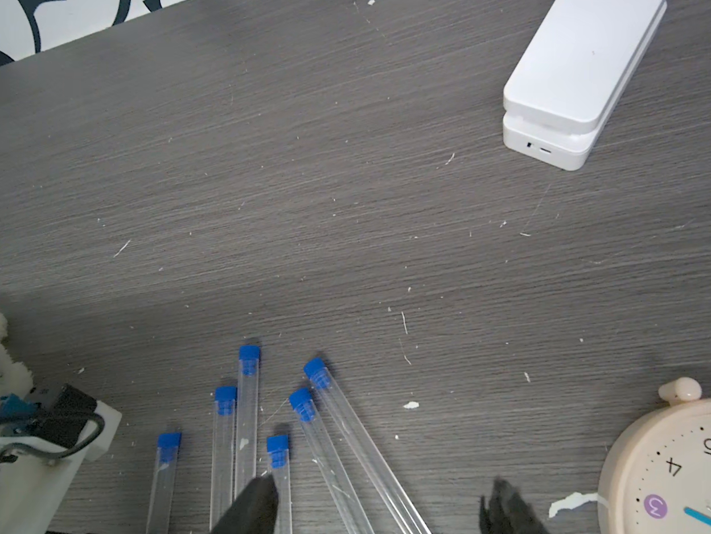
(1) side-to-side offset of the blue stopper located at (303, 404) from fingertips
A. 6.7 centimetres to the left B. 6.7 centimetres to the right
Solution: A.
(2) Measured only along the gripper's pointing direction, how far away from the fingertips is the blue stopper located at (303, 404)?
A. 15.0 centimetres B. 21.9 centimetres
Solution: A.
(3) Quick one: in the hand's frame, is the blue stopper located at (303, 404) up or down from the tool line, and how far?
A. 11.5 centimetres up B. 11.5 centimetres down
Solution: B.
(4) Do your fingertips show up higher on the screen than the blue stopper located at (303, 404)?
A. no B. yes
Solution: A.
